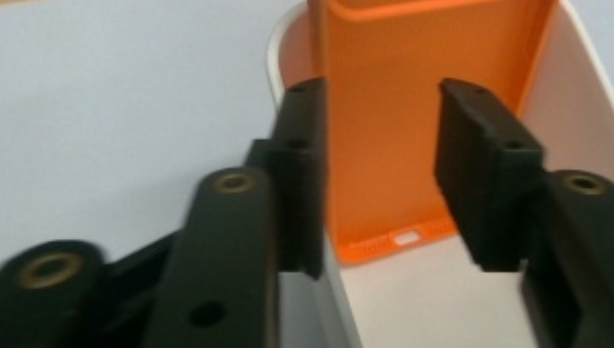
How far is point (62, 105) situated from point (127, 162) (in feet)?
0.131

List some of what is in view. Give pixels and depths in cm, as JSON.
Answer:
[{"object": "case", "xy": [412, 105], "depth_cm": 14.6}]

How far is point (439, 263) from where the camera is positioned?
195 mm

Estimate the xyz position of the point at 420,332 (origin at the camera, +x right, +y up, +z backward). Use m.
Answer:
(0.048, -0.067, -0.187)

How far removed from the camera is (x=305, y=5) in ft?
0.390

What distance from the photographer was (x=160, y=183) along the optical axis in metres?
0.200

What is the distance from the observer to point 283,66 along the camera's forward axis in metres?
0.122

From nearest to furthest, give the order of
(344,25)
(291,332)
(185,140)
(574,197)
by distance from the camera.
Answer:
(574,197)
(344,25)
(291,332)
(185,140)

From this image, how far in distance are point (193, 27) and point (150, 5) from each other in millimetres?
24

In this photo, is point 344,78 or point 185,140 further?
point 185,140

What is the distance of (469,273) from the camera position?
0.194 metres

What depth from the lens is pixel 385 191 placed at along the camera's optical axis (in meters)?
0.174

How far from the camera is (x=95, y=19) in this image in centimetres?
22.0

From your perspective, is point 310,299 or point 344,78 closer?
point 344,78

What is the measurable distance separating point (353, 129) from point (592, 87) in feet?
0.249

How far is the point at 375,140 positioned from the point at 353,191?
0.026 m

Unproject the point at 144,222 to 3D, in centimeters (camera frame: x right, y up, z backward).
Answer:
(-6.7, -2.0, -19.4)

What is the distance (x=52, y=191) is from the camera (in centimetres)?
19.6
